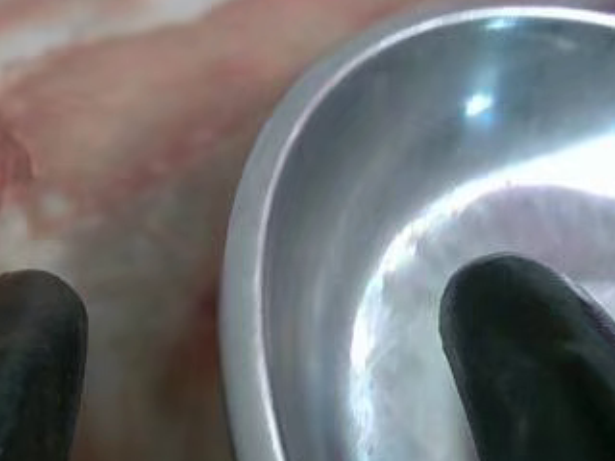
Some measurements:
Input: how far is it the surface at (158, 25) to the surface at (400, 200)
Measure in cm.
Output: around 7 cm
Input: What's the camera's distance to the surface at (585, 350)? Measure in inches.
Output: around 3 in
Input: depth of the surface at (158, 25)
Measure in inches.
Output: around 7 in
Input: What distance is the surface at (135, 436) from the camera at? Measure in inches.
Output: around 5 in
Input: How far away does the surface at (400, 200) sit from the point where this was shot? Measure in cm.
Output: around 16 cm
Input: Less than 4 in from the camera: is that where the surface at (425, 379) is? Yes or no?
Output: no
